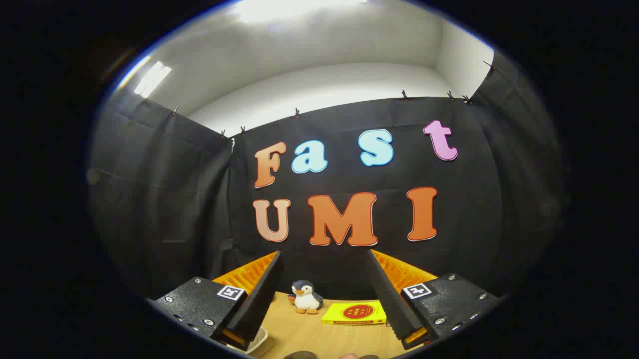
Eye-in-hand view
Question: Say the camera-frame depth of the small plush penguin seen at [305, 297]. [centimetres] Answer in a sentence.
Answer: The small plush penguin seen at [305, 297] is at a depth of 56.2 cm.

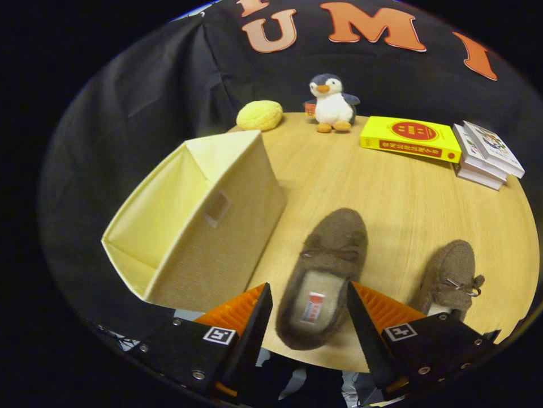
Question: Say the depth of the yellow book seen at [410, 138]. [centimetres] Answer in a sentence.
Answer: The yellow book seen at [410, 138] is at a depth of 32.2 cm.

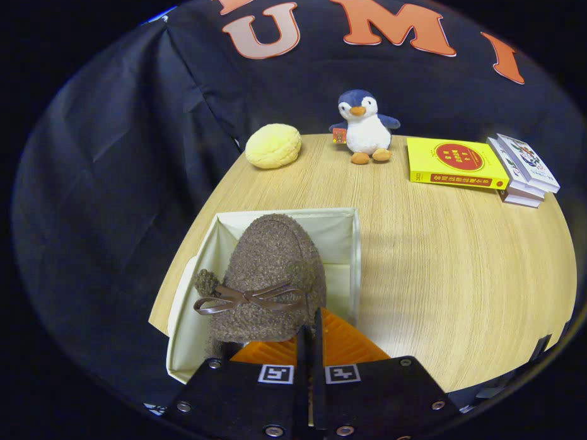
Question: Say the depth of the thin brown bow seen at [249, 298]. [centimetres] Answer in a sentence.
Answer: The thin brown bow seen at [249, 298] is at a depth of 11.8 cm.

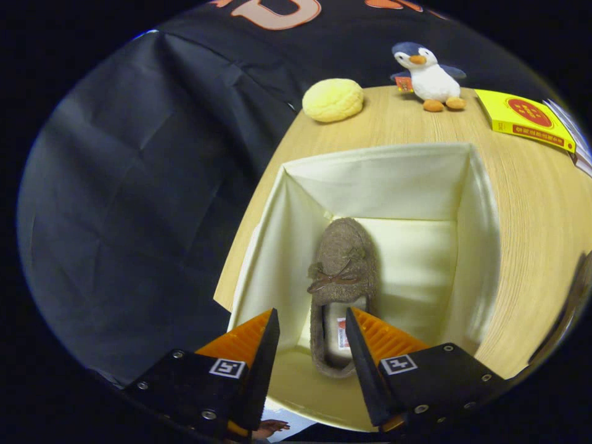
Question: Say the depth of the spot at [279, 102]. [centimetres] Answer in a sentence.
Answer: The spot at [279, 102] is at a depth of 81.9 cm.

